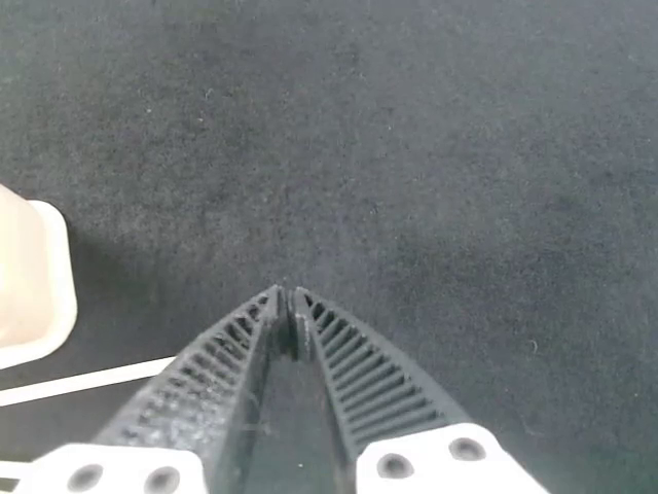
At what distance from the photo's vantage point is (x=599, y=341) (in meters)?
0.173

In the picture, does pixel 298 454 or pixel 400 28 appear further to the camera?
pixel 400 28

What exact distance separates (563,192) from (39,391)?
226 mm

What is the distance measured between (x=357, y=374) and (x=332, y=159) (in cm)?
12.6

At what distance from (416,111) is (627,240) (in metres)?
0.099

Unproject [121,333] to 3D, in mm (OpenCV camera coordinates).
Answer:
(-82, 38, 192)

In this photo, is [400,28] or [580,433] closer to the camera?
[580,433]

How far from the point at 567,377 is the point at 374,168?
0.110 metres

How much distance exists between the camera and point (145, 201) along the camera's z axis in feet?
0.689

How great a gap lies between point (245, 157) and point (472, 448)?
16.3 cm

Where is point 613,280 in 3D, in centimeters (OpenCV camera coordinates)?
(11.1, 1.5, 17.9)

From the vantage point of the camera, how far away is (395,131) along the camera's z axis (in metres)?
0.207

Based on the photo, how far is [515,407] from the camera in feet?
0.555

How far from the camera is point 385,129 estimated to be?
0.683ft

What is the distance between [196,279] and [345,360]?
112 mm

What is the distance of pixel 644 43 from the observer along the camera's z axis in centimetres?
20.7

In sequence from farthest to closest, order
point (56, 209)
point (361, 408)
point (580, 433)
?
point (56, 209), point (580, 433), point (361, 408)

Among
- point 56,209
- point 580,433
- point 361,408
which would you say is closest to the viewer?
point 361,408

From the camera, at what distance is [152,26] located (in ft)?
0.781

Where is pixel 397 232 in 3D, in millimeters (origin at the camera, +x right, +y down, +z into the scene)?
(31, -3, 193)

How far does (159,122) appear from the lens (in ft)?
0.726

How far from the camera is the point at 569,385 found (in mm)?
169
